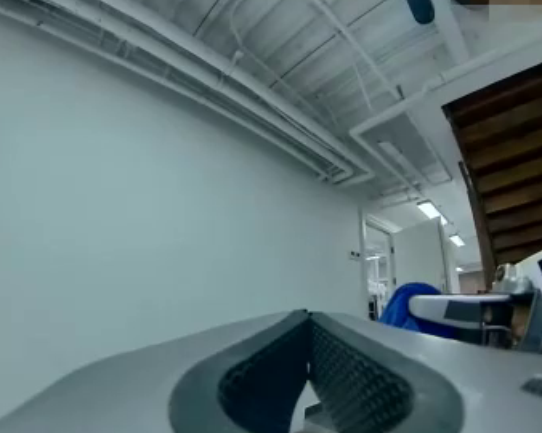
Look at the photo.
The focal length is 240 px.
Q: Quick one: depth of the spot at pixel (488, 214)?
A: Approx. 1.81 metres.
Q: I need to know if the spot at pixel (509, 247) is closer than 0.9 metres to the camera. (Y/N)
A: N.
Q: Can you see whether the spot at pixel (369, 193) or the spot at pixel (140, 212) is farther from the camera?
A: The spot at pixel (369, 193).
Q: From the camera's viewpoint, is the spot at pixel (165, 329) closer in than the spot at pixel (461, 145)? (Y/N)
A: Y.
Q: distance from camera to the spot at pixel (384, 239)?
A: Approx. 3.09 metres.
